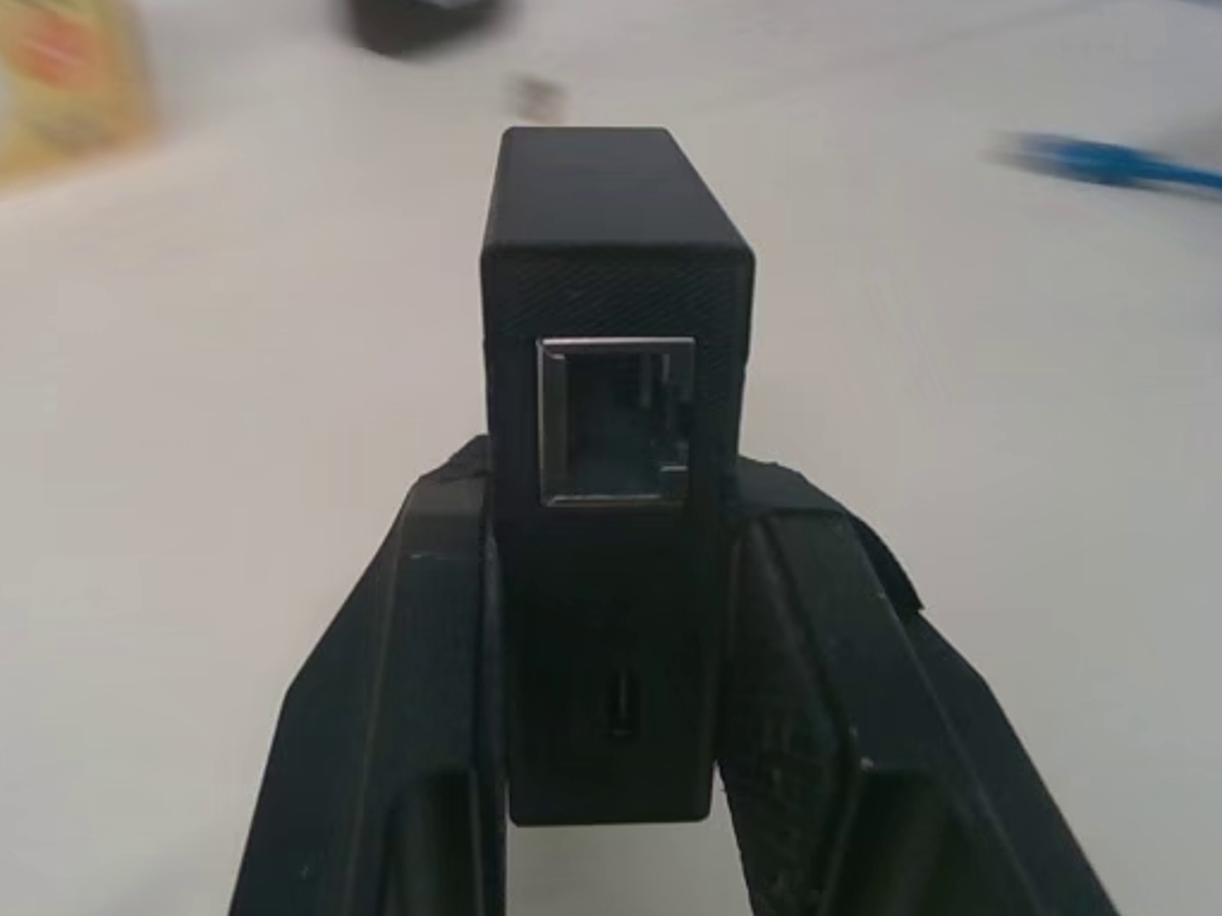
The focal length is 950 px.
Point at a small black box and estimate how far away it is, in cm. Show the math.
Location: (615, 515)
Edges: (491, 475), (735, 475)
Apparent size = 735 - 491 = 244 px
Physical size ≈ 1.9 cm
Depth = focal length * physical size / apparent size = 950 * 1.9 / 244 = 7.4 cm
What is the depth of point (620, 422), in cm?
7.4
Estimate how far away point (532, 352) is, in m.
0.073
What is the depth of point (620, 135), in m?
0.105
